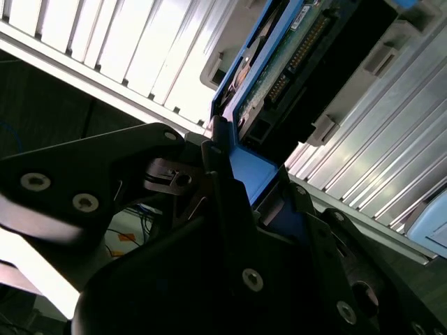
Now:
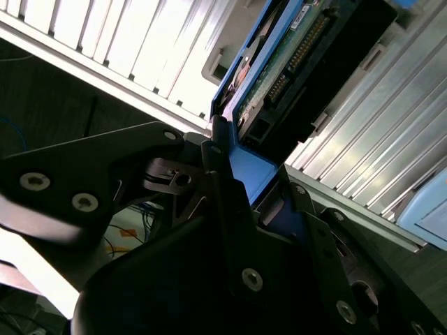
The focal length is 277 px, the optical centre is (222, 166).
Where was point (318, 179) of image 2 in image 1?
[324, 190]
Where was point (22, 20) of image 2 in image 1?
[7, 22]
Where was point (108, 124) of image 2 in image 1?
[106, 127]
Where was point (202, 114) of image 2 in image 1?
[201, 122]
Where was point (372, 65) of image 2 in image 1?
[384, 70]
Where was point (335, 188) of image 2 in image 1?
[341, 199]
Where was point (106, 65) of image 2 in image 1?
[98, 70]
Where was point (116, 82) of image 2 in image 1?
[108, 88]
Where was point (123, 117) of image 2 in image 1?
[121, 120]
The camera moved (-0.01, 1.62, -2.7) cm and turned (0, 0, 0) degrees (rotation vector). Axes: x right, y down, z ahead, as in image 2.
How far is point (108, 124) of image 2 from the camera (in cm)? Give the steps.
In image 1: (106, 127)
Lens distortion: small
Without the rotation = (106, 127) rotated by (0, 0, 0) degrees = (106, 127)
Parallax in y = 127 - 124 = 3 px, too small to triangulate
Estimated depth ~ 132.8 cm
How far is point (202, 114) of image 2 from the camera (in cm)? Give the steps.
In image 1: (201, 122)
Lens distortion: small
Without the rotation = (201, 122) rotated by (0, 0, 0) degrees = (201, 122)
Parallax in y = 122 - 114 = 8 px, too small to triangulate
Estimated depth ~ 43.9 cm
